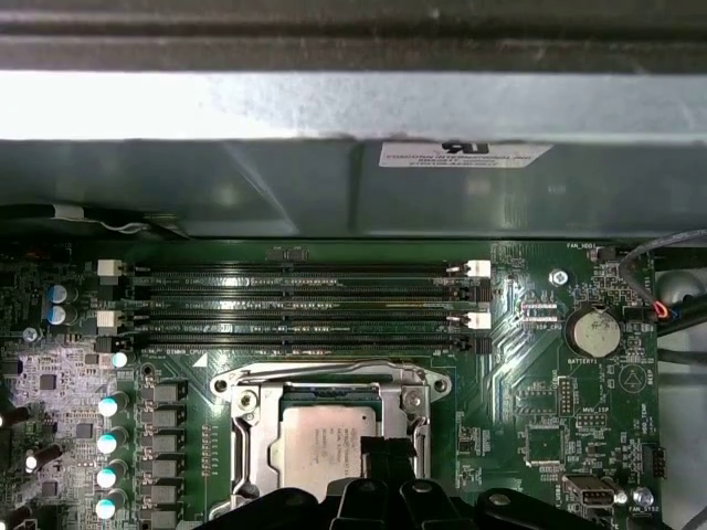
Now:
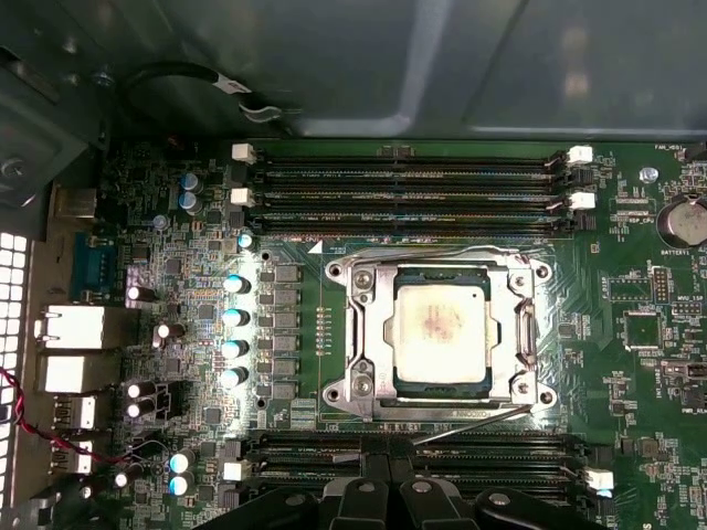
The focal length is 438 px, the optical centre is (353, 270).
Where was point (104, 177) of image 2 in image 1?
out of view
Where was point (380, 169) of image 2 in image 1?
[268, 275]
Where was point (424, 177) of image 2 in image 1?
[316, 284]
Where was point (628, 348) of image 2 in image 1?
[528, 463]
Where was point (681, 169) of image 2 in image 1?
[593, 270]
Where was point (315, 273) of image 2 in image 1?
[200, 388]
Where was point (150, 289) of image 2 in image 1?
[23, 407]
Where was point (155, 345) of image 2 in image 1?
[29, 467]
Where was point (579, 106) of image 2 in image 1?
[472, 224]
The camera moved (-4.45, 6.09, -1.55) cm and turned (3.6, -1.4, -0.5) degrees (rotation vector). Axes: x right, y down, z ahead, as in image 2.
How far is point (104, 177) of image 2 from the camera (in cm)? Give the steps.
In image 1: out of view, so can't triangulate
Depth by eye ≈ 20.3 cm
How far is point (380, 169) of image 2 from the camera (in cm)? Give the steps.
In image 1: (268, 275)
Lens distortion: small
Corrected for the turn = (268, 275) rotated by (-3.6, 1.4, 0.5) degrees = (279, 302)
Shift in y = 302 - 169 = 133 px
Pixels from centre = 302 - 270 = 32 px
Depth = (focal length * move down - pixels from centre * move ahead) / shift = (438 * 6.09 - 32 * (-1.55)) / 133 = (2667.42 - (-49.6)) / 133 = 2717.02 / 133 = 20.4 cm
